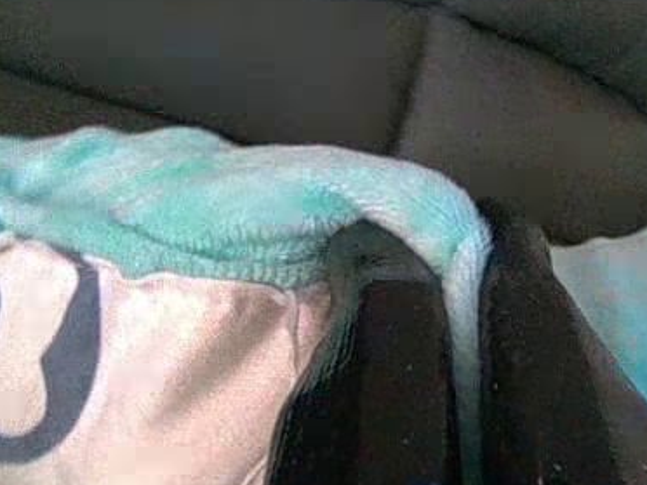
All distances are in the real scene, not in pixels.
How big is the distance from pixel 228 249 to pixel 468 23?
0.96 meters

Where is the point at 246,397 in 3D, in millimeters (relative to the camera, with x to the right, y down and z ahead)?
(-12, 24, 113)

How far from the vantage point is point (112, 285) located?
12.6 centimetres

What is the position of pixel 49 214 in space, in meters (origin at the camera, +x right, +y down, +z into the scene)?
(-0.054, -0.006, 0.146)

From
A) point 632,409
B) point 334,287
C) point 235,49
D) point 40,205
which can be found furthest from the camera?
point 235,49

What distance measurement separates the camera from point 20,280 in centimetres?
14.2

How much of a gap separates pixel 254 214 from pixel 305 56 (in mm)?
820

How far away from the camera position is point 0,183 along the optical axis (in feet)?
0.55

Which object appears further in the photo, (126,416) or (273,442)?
(126,416)

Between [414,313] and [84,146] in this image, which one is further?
[84,146]

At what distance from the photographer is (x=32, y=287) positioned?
0.14 metres

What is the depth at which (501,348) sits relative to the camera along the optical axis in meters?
0.07

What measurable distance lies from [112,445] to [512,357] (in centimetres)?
7.6

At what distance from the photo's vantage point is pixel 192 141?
0.510 ft

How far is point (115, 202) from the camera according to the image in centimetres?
13.5

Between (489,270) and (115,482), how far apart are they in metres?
0.07

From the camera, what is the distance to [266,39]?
34.40 inches

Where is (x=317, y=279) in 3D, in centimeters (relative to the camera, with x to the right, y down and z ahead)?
(-0.1, 0.6, 11.0)

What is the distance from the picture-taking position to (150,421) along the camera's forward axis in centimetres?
11.6

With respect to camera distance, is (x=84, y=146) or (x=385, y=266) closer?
(x=385, y=266)

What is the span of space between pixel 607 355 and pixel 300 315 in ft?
0.17

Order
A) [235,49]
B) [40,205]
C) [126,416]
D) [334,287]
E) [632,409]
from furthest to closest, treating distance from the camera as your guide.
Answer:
[235,49] > [40,205] > [126,416] > [334,287] > [632,409]

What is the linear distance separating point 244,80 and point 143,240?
2.575ft
